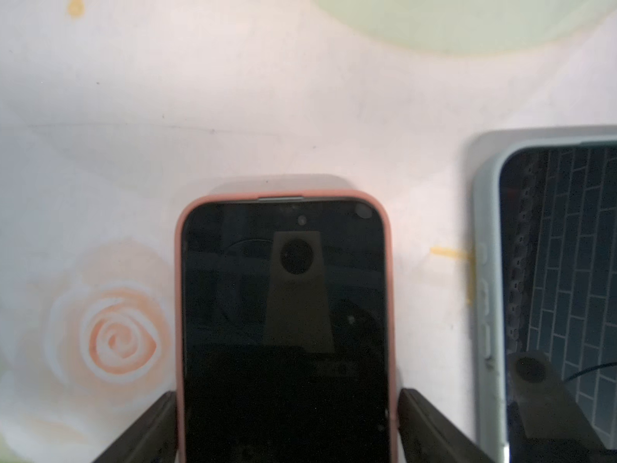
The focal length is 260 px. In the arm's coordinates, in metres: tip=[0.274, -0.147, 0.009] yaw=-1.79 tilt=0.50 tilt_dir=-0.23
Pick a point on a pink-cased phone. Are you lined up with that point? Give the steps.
Pink-cased phone: at (394, 446)
Where the gripper would land: (289, 395)
Gap right in the picture ≈ 0.036 m
Gap up in the picture ≈ -0.013 m
Picture right, in the arm's axes = (cos(yaw), sin(yaw)) = (cos(-1.79), sin(-1.79)) = (-0.217, -0.976)
Picture up, in the arm's axes = (-sin(yaw), cos(yaw)) = (0.976, -0.217)
Move = gap right · picture right + gap up · picture up = 0.036 · (-0.217, -0.976) + (-0.013) · (0.976, -0.217) = (-0.020, -0.032) m
Target = tip + move = (0.274, -0.147) + (-0.020, -0.032) = (0.254, -0.179) m
Length of the move = √((-0.020)² + (-0.032)²) = 0.038 m
Lined up (within 0.02 m)? 0.038 ≥ 0.02, so no
